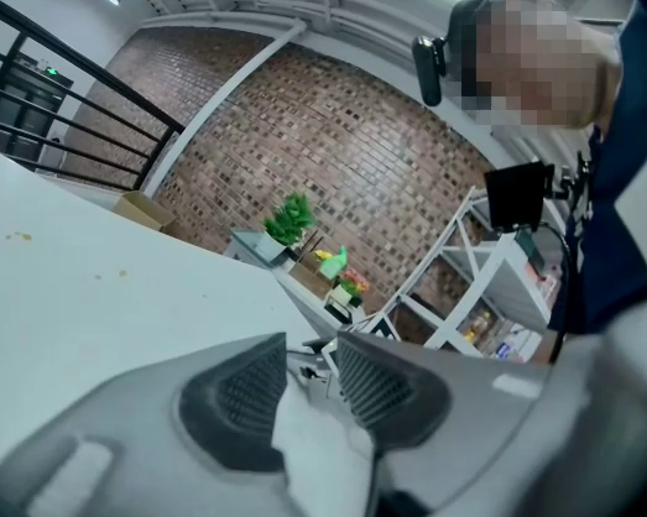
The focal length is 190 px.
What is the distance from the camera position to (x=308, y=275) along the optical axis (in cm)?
76.3

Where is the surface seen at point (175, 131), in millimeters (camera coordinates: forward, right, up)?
(1184, -1371, 1170)

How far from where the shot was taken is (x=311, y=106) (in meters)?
1.174

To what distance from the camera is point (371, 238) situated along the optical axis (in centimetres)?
124.2

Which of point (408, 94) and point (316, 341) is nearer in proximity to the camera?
point (316, 341)

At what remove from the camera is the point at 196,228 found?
128.5 cm

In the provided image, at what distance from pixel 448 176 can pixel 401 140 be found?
0.435m

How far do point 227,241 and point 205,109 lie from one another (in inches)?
44.53

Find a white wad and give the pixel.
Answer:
(322, 459)

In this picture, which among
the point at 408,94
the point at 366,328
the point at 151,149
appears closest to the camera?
the point at 366,328

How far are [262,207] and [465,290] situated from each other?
63.13 inches

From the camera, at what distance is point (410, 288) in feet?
4.088

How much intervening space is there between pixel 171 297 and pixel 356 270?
44.36 inches

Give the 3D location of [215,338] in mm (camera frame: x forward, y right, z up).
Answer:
(246, -159, -124)

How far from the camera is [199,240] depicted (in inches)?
50.86

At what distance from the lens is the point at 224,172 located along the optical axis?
1.241m

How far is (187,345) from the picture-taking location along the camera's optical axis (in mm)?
198
